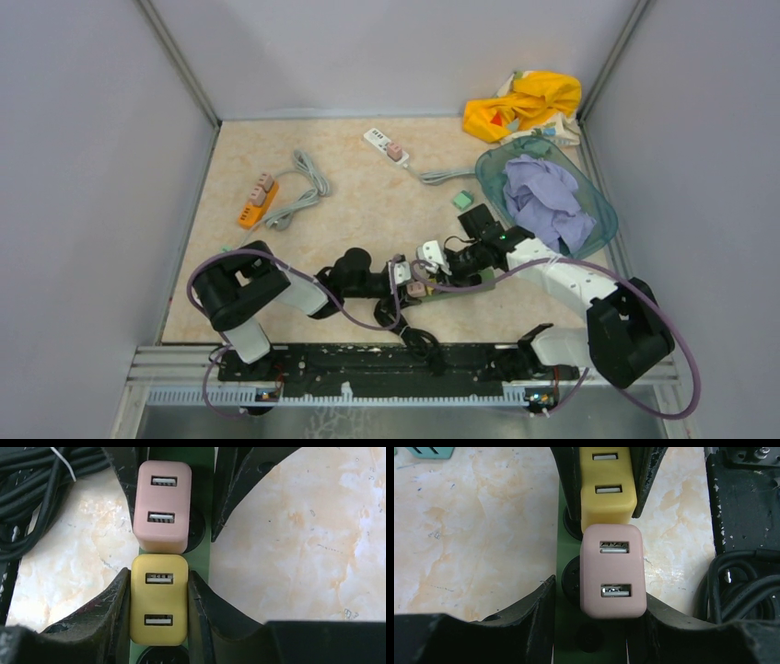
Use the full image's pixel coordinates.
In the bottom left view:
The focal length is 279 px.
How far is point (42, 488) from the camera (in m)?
0.204
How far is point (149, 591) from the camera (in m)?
0.122
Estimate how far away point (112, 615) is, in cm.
8.6
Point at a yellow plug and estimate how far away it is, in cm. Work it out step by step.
Pixel: (157, 603)
Endpoints: (157, 646), (160, 554)
Span in pixels = √((160 - 157)² + (646 - 554)²) = 92 px
Actual span ≈ 4.0 cm
Depth = focal length × actual span / span in pixels = 279 × 4.0 / 92 = 12.1 cm
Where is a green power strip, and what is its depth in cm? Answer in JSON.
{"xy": [201, 484], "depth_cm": 18.2}
